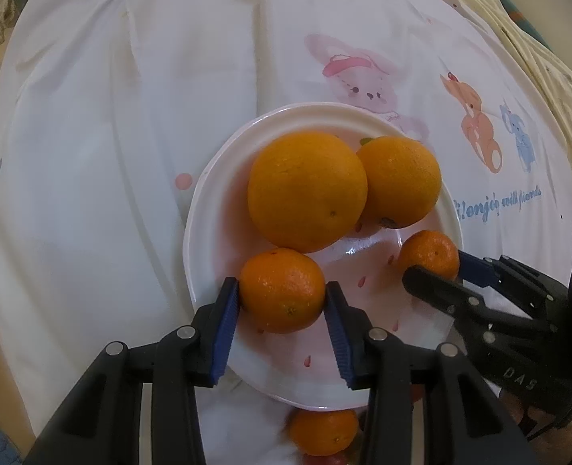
Operator: What is the depth value of the plate at (199, 248)? Round it. Write numbers in words.
Robot: Twelve centimetres.
Operator: Please determine how far apart the spot at (178, 41) and the plate at (199, 248) are. Round it. Write numbers in words.
Robot: Sixteen centimetres.
Operator: Say how far the spot at (323, 47) is from the spot at (177, 159). Round it. Write numbers in words.
Robot: Seventeen centimetres.
